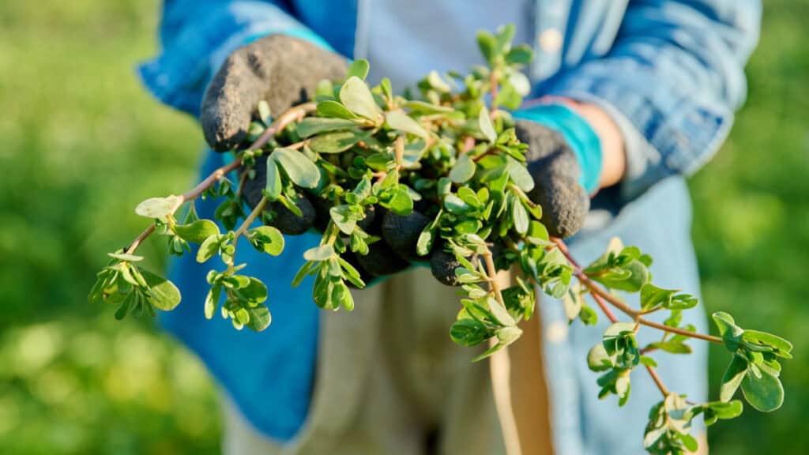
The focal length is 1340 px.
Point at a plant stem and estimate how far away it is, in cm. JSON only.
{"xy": [230, 166], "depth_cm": 82.2}
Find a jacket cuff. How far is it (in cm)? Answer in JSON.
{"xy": [652, 125], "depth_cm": 99.4}
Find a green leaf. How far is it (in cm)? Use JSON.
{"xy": [323, 125], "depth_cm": 79.2}
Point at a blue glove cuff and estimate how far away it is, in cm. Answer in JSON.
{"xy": [572, 137], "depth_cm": 95.3}
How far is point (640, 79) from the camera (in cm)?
100.2
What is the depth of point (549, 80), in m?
1.07
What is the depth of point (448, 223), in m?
0.79
